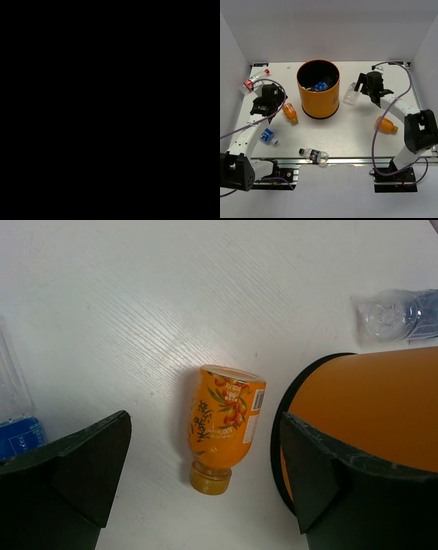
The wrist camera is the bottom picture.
- How far should I advance the hand so its fingertips are level with the bottle at column 226, row 422?
A: 8.2 centimeters
B: 3.8 centimeters
C: 2.5 centimeters
D: 5.5 centimeters
- B
- how far is the bottle at column 226, row 422 off the gripper centerline, left or right in centimeters?
- 1.5 centimeters right
- Hey, is the bin at column 370, row 406 within 10 centimeters of your fingertips right now?
A: Yes
B: No
- B
